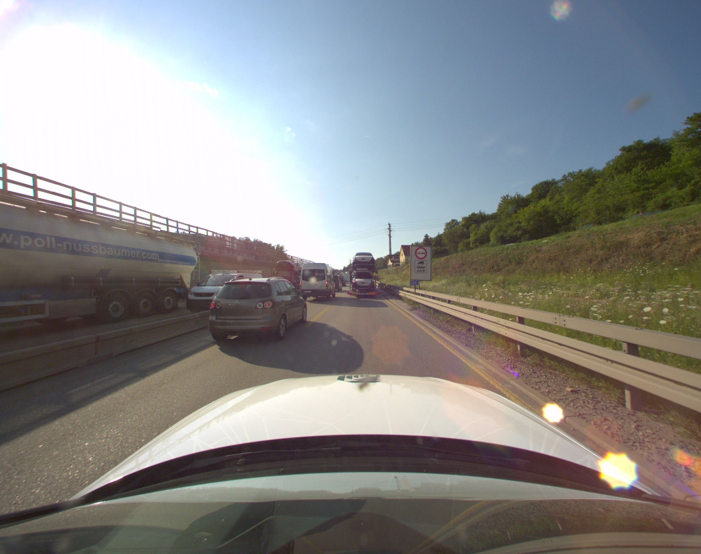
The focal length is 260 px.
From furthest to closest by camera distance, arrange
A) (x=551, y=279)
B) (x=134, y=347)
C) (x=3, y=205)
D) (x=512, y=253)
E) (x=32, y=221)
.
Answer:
(x=512, y=253) → (x=551, y=279) → (x=32, y=221) → (x=3, y=205) → (x=134, y=347)

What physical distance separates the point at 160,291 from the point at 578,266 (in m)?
29.4

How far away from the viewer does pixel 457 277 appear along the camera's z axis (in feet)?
111

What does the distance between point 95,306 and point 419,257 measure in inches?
556

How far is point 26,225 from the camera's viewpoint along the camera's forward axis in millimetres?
7052

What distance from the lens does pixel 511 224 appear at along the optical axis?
56.7 m

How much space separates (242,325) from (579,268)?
84.6 feet

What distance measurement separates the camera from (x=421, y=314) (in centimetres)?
1116

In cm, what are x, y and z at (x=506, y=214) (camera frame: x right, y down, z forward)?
(3959, -1581, 6871)

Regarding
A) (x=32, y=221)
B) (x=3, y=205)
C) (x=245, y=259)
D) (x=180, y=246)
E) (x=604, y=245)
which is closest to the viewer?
(x=3, y=205)

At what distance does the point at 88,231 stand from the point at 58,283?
5.97 ft

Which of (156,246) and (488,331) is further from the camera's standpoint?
(156,246)

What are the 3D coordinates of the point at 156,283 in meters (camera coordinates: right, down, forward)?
(-8.71, 0.32, 11.49)

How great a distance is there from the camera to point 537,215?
53054 millimetres

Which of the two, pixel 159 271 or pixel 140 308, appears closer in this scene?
pixel 140 308

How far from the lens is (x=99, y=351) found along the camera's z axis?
5077 mm

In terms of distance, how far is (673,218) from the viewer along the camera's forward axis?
20728mm

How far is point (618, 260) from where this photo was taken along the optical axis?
19825 mm

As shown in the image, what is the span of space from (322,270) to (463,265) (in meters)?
31.9

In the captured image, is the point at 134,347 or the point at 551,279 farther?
the point at 551,279

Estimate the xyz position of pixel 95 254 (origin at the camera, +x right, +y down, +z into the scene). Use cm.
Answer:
(-868, -68, 875)

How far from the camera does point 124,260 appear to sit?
9.84 metres

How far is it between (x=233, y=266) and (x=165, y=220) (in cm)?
1390
